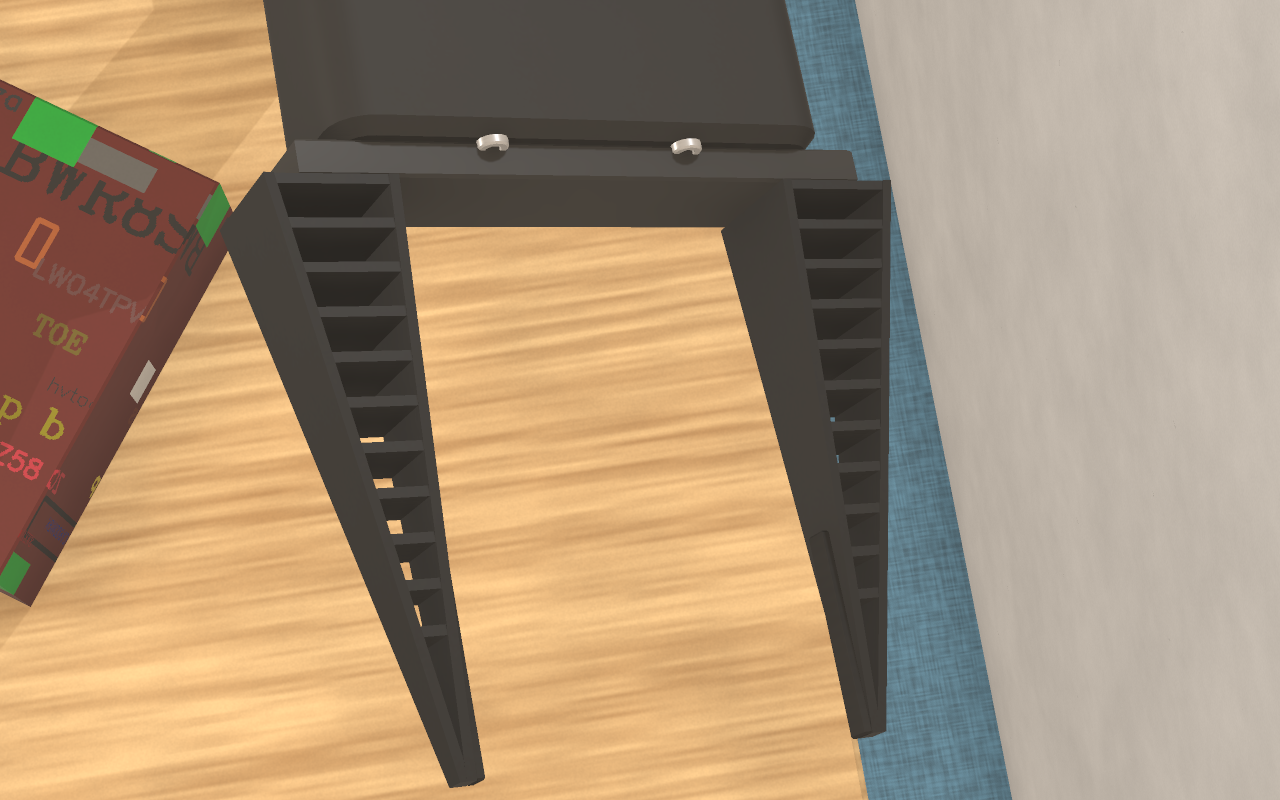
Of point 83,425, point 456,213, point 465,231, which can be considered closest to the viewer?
point 456,213

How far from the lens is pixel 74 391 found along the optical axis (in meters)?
0.663

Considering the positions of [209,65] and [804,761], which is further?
[209,65]

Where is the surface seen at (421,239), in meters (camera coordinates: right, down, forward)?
(-0.067, -0.049, 0.721)

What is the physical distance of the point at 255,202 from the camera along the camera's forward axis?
0.346 meters

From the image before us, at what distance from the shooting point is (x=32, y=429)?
0.660 m

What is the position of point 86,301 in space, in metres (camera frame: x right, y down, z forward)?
(-0.157, -0.028, 0.669)

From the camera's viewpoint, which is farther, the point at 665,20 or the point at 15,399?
the point at 15,399

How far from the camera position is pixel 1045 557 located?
114.1 centimetres

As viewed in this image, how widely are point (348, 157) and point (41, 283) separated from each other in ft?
1.131

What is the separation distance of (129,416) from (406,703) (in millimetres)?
118

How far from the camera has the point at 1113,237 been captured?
3.059 feet

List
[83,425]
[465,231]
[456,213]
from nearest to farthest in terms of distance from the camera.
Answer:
1. [456,213]
2. [83,425]
3. [465,231]

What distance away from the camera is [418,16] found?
0.359 metres

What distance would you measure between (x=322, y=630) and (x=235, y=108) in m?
0.165

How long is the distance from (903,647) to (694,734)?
0.667m

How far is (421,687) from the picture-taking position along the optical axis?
0.336 metres

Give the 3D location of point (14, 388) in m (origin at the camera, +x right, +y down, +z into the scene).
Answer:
(-0.175, -0.003, 0.662)

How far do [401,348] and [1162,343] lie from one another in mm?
586

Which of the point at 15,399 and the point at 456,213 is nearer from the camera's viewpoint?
the point at 456,213

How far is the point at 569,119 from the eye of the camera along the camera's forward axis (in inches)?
14.37

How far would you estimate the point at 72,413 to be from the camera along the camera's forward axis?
2.169ft

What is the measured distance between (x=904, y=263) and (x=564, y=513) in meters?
0.724
